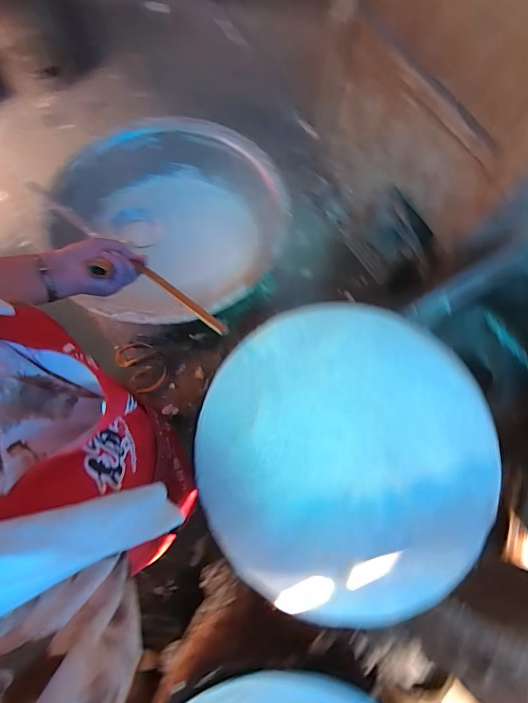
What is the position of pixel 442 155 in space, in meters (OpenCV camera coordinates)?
(0.506, -0.556, 1.119)

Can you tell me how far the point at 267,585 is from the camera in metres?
0.46

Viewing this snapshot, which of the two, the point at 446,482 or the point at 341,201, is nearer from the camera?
the point at 446,482

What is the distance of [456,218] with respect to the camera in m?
1.22

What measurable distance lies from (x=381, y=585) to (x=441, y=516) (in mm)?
106

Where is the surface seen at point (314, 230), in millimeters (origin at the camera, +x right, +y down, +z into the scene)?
(200, -474, 1548)

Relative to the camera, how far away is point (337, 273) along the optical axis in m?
1.48

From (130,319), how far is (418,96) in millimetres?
963

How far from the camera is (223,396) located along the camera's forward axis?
20.34 inches

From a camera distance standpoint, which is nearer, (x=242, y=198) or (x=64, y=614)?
(x=64, y=614)

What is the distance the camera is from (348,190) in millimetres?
1568

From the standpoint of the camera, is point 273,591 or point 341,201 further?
point 341,201

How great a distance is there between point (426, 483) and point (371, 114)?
1.25 meters

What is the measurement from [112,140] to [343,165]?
96.9cm

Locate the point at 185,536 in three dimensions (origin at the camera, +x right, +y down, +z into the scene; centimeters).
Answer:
(-24.2, 57.4, 122.0)

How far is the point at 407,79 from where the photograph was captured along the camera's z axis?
3.445ft

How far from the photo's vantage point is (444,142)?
42.76 inches

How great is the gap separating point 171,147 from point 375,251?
77.6cm

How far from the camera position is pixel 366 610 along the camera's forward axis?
447 mm

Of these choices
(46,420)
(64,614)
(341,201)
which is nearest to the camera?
(64,614)

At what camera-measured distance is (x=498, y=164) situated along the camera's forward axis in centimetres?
103.2

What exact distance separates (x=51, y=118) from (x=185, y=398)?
177.8 centimetres

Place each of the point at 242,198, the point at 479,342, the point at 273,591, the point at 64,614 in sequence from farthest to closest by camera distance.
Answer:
1. the point at 242,198
2. the point at 479,342
3. the point at 273,591
4. the point at 64,614
